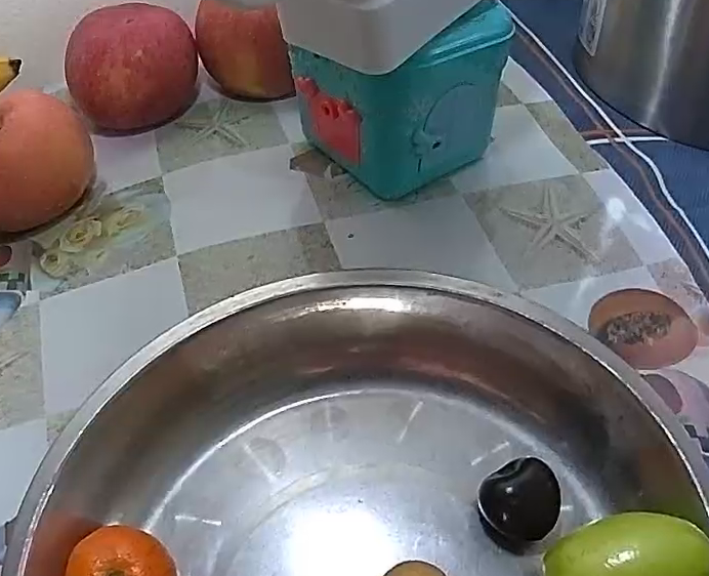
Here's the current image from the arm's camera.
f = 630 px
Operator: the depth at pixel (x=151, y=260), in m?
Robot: About 0.267 meters
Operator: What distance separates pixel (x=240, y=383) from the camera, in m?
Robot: About 0.215 meters
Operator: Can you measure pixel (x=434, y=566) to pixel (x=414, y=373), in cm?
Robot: About 7.2 centimeters
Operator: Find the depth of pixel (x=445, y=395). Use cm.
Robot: About 22.0 centimeters
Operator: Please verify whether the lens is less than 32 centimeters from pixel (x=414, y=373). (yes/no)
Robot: Yes
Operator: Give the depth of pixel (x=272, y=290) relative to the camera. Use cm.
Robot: About 21.4 centimeters
